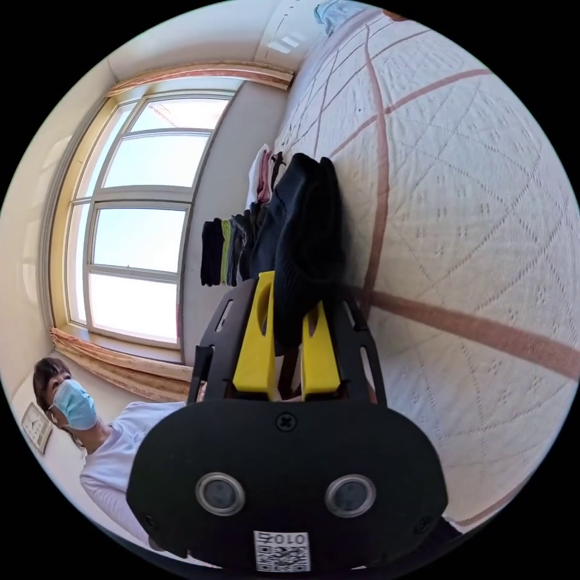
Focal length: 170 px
<question>please estimate depth for the surface at (322, 418)
Answer in centimeters. Answer in a sentence.</question>
<answer>Its depth is about 4.5 centimetres.</answer>
<question>please estimate depth for the surface at (238, 406)
Answer in centimeters. Answer in a sentence.</question>
<answer>Its depth is about 4.7 centimetres.</answer>
<question>please estimate depth for the surface at (211, 427)
Answer in centimeters. Answer in a sentence.</question>
<answer>Its depth is about 4.1 centimetres.</answer>
<question>please estimate depth for the surface at (238, 411)
Answer in centimeters. Answer in a sentence.</question>
<answer>Its depth is about 4.6 centimetres.</answer>
<question>please estimate depth for the surface at (327, 411)
Answer in centimeters. Answer in a sentence.</question>
<answer>Its depth is about 4.7 centimetres.</answer>
<question>please estimate depth for the surface at (240, 432)
Answer in centimeters. Answer in a sentence.</question>
<answer>Its depth is about 4.1 centimetres.</answer>
<question>how far away is the surface at (330, 433) from the camera in this shot
Answer in centimeters. Answer in a sentence.</question>
<answer>The surface at (330, 433) sits about 4.1 centimetres away.</answer>
